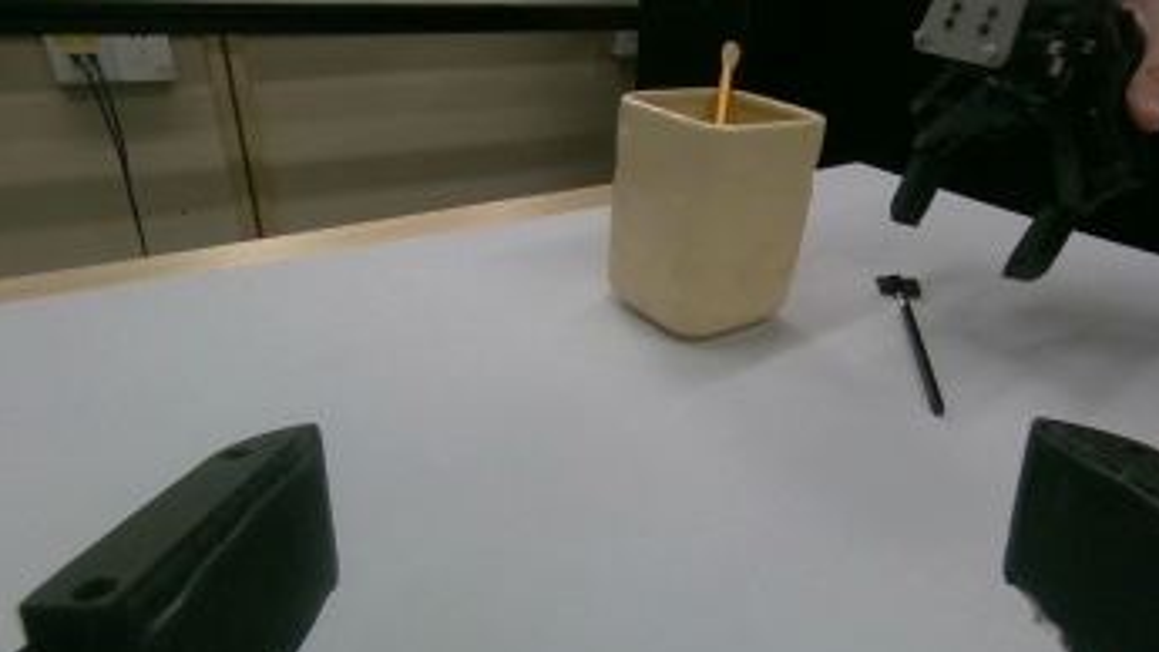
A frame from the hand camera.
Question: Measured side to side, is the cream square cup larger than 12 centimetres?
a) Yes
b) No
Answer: b)

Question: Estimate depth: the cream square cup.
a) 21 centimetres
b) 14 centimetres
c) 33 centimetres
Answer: c)

